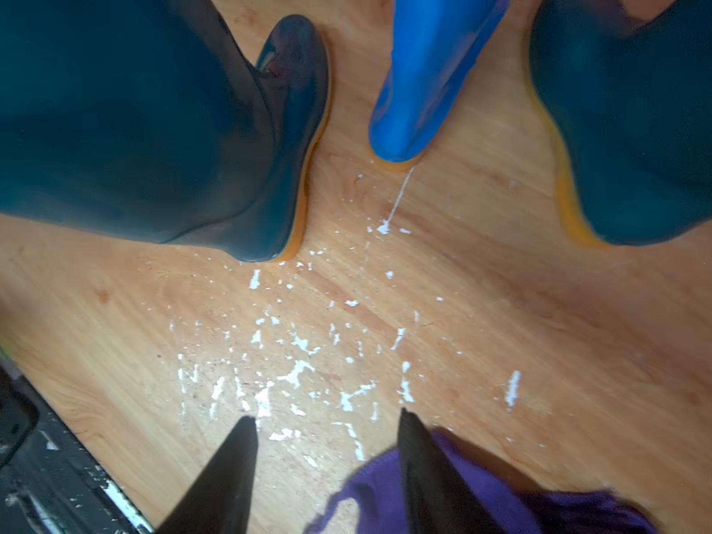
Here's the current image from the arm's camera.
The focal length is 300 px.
Could you check if the surface at (601, 292) is closer to the camera than 700 millimeters? Return a boolean. true
How far does the camera sit from the surface at (63, 282), in millimeters? 322
Is the surface at (134, 291) nearer the camera than the surface at (271, 210), or is it the reverse? surface at (271, 210)
Please report the distance between the lens and the surface at (567, 424). Give it in millimeters. 268
how far away is the surface at (629, 358) from the camera in this shot
Give it in millimeters. 273
How far into the scene is the surface at (550, 433), counting from the camera, in millimeters? 267
